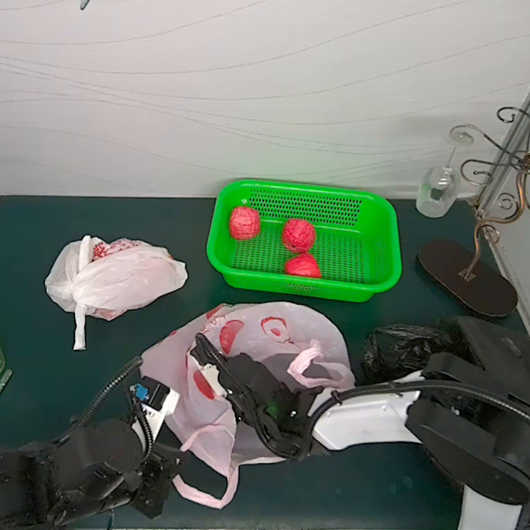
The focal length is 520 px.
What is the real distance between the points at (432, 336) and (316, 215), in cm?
39.8
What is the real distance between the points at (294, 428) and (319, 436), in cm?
3.6
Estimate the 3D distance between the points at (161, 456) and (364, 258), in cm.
68.7
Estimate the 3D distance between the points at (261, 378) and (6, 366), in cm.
52.2
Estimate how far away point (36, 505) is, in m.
0.497
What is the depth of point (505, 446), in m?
0.485
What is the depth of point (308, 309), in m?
0.871
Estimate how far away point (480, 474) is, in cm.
48.0
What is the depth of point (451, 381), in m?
0.516
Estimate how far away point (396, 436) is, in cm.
55.3
